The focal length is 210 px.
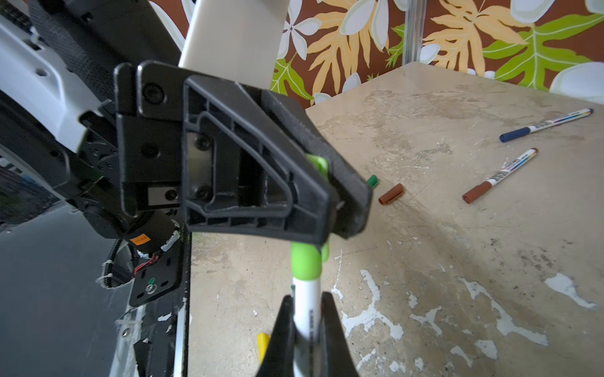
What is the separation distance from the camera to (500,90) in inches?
17.32

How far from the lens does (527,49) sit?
437mm

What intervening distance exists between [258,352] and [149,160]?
22.3 centimetres

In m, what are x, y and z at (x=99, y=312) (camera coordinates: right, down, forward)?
(-0.294, 0.171, 0.308)

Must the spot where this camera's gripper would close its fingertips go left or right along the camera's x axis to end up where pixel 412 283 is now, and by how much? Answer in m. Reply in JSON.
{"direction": "right", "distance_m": 0.125}

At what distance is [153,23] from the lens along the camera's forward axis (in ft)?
0.464

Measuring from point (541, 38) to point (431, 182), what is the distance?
0.386m

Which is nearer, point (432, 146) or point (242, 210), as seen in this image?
point (242, 210)

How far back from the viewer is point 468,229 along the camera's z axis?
261 mm

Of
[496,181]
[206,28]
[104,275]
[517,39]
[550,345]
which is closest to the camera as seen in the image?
[206,28]

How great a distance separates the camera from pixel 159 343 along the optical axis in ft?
0.853

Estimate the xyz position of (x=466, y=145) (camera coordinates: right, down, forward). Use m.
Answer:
(0.278, -0.065, 0.357)

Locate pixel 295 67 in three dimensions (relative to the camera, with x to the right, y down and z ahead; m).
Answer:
(-0.015, -0.309, 0.587)

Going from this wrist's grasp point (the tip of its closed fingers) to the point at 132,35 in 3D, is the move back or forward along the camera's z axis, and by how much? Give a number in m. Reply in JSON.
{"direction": "forward", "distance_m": 0.038}

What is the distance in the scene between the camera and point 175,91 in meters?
0.089

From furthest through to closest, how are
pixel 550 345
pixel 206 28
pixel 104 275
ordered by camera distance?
pixel 104 275 → pixel 550 345 → pixel 206 28

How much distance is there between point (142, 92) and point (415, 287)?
10.87 inches

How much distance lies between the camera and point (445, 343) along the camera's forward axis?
7.70 inches

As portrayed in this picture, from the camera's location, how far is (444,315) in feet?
0.688

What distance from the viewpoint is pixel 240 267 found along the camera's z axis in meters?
0.306

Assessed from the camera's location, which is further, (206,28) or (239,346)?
(239,346)

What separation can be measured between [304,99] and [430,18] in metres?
0.406

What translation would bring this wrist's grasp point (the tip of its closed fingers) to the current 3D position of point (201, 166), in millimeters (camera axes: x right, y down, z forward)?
(-44, -59, 2)

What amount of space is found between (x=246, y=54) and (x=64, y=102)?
16.3 centimetres

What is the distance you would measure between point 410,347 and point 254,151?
23.2 centimetres

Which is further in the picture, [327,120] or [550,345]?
[327,120]

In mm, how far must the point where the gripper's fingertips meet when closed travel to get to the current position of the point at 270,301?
190
